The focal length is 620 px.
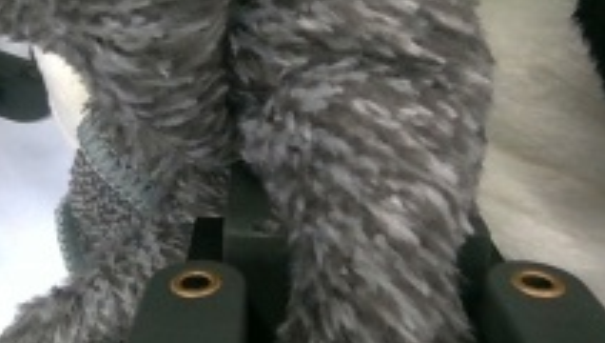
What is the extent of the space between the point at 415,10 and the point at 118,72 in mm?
40

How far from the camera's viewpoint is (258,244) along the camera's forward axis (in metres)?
0.081

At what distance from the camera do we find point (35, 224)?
239 millimetres

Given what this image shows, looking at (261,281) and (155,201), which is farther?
(155,201)

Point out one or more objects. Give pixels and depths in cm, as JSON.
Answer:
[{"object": "grey fuzzy cloth", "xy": [375, 92], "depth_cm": 7.7}]

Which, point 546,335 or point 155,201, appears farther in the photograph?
point 155,201

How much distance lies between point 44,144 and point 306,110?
20.3 centimetres

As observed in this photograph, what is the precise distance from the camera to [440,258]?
0.075m

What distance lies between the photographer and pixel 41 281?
0.752ft

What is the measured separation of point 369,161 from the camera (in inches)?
2.95

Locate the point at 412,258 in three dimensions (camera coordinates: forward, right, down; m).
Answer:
(0.073, 0.013, 0.010)

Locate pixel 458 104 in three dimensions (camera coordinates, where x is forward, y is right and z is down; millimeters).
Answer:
(78, 19, -8)

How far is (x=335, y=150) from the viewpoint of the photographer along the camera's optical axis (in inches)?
3.01

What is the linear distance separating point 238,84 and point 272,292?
0.029m

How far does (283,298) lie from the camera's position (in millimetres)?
82

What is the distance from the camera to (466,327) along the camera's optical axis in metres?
0.075

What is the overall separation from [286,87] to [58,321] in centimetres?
6.4

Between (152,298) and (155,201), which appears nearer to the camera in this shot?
(152,298)
